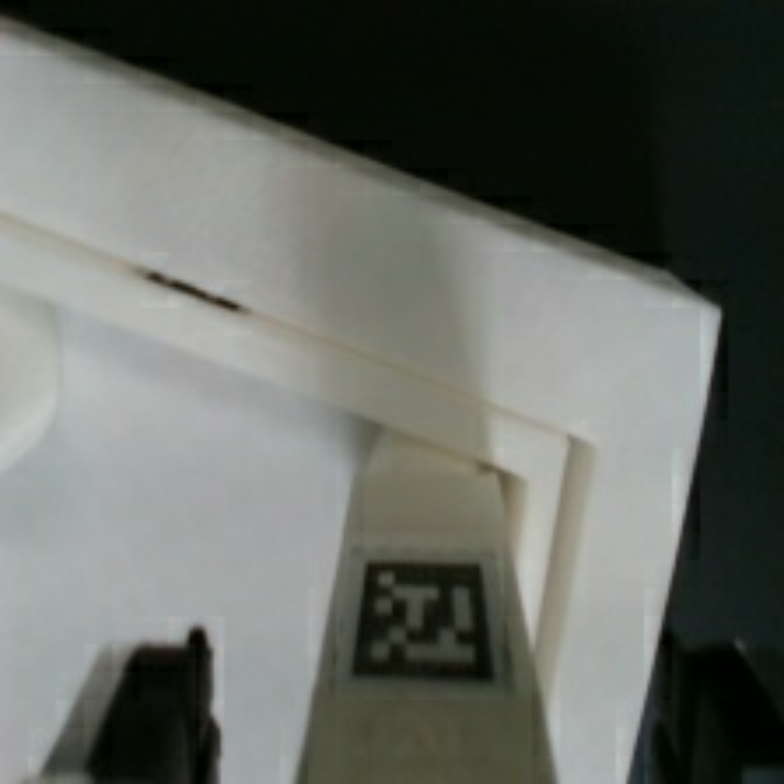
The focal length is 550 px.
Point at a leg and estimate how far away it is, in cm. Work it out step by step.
Location: (428, 579)
Opposite edges: (333, 610), (519, 617)
Size in the image = √((519 - 333)² + (617 - 610)²) = 186 px
Actual size ≈ 2.8 cm
Distance from the camera = focal length · actual size / size in the image = 550 · 2.8 / 186 = 8.3 cm
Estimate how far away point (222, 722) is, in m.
0.158
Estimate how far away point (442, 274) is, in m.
0.109
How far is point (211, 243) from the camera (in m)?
0.111
